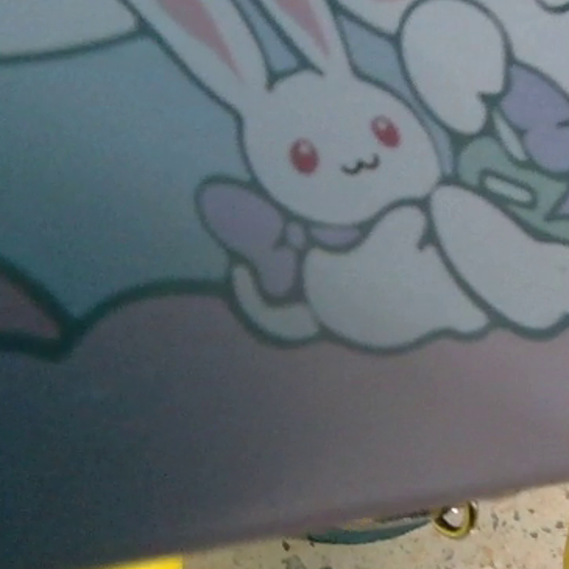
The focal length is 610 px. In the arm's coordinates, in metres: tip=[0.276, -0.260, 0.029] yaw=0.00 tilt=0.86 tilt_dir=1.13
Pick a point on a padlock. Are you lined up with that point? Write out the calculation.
Padlock: pixel (379, 532)
Going straight down, the gripper lands at: (327, 533)
Gap right in the picture: about 0.010 m
Gap up in the picture: about 0.000 m
Picture right, in the arm's axes = (cos(yaw), sin(yaw)) = (cos(0.00), sin(0.00)) = (1.000, 0.000)
Picture up, in the arm's axes = (-sin(yaw), cos(yaw)) = (0.000, 1.000)
Move = gap right * picture right + gap up * picture up = 0.010 * (1.000, 0.000) + 0.000 * (0.000, 1.000) = (0.010, 0.000) m
Goal = tip + move = (0.276, -0.260) + (0.010, 0.000) = (0.286, -0.260) m
Distance to move = sqrt(0.010^2 + 0.000^2) = 0.010 m
Lined up (within 0.02 m)? 0.010 < 0.02, so yes
